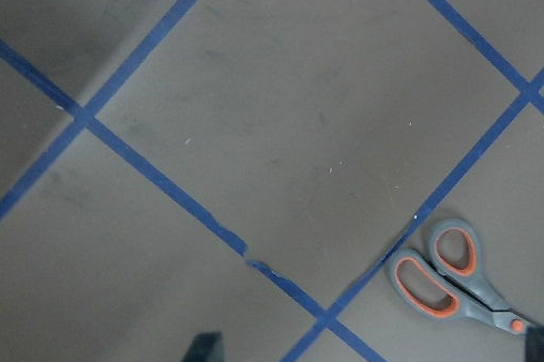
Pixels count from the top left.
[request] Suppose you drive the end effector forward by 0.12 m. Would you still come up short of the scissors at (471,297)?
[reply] Yes.
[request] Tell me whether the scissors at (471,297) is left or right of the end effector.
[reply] Right.
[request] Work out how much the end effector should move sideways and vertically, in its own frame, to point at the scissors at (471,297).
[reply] Right 0.096 m; down 0.076 m.
